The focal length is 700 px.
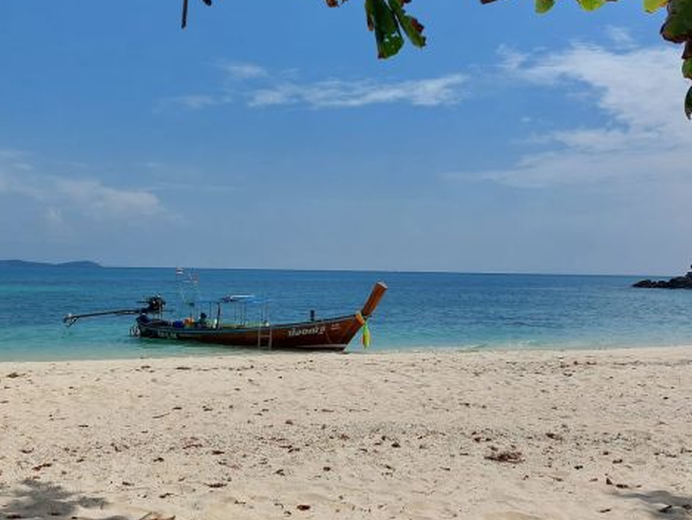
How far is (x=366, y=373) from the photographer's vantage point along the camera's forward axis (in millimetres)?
11907

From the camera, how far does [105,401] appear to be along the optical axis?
27.8 ft

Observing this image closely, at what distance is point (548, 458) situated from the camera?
6.01 metres

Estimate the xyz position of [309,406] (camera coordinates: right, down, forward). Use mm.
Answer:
(-464, 1730, 8360)

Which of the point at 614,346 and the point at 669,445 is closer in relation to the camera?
the point at 669,445

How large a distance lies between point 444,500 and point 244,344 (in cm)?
1835

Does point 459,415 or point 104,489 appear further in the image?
point 459,415

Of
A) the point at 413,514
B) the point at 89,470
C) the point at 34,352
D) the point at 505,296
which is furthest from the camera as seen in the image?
the point at 505,296

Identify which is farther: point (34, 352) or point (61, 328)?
point (61, 328)

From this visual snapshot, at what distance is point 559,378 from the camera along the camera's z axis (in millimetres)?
11643

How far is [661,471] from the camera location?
5.67m

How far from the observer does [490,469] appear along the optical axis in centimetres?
555

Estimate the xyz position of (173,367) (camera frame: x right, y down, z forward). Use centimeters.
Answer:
(-335, 207, 1328)

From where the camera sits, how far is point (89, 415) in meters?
7.50

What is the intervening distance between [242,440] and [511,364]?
8.59m

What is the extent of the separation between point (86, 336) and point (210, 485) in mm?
23482

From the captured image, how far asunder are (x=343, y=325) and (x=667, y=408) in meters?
13.0

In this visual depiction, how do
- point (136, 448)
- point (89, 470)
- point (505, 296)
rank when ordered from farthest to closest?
point (505, 296)
point (136, 448)
point (89, 470)

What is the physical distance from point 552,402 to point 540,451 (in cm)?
307

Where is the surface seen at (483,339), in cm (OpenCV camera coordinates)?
(504, 298, 2788)

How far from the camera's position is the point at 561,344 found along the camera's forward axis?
2551 centimetres

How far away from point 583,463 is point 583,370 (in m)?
7.61

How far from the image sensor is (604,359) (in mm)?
16341
